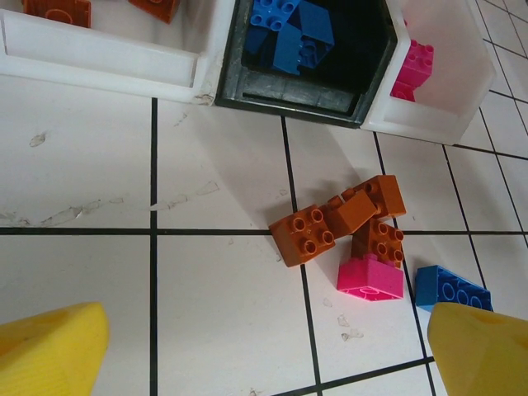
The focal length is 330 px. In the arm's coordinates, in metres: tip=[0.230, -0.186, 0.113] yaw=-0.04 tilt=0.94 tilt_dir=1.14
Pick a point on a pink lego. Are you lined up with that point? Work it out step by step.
Pink lego: pixel (371, 276)
Going straight down, the gripper lands at: (179, 324)
Gap right in the image ≈ 0.114 m
Gap up in the image ≈ 0.030 m
Image right, in the arm's axes = (cos(yaw), sin(yaw)) = (cos(-0.04), sin(-0.04)) = (0.999, -0.040)
Image up, in the arm's axes = (-sin(yaw), cos(yaw)) = (0.040, 0.999)
Move = gap right × image right + gap up × image up = 0.114 × (0.999, -0.040) + 0.030 × (0.040, 0.999) = (0.115, 0.025) m
Goal = tip + move = (0.230, -0.186) + (0.115, 0.025) = (0.345, -0.161) m
Distance to move = √(0.115² + 0.025²) = 0.118 m
Lined up (within 0.02 m)? 0.118 ≥ 0.02, so no
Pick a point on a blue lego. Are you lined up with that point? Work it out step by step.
Blue lego: pixel (450, 289)
Going straight down, the gripper lands at: (179, 324)
Gap right in the image ≈ 0.206 m
Gap up in the image ≈ 0.027 m
Image right, in the arm's axes = (cos(yaw), sin(yaw)) = (cos(-0.04), sin(-0.04)) = (0.999, -0.040)
Image up, in the arm's axes = (-sin(yaw), cos(yaw)) = (0.040, 0.999)
Move = gap right × image right + gap up × image up = 0.206 × (0.999, -0.040) + 0.027 × (0.040, 0.999) = (0.207, 0.019) m
Goal = tip + move = (0.230, -0.186) + (0.207, 0.019) = (0.437, -0.167) m
Distance to move = √(0.207² + 0.019²) = 0.208 m
Lined up (within 0.02 m)? 0.208 ≥ 0.02, so no
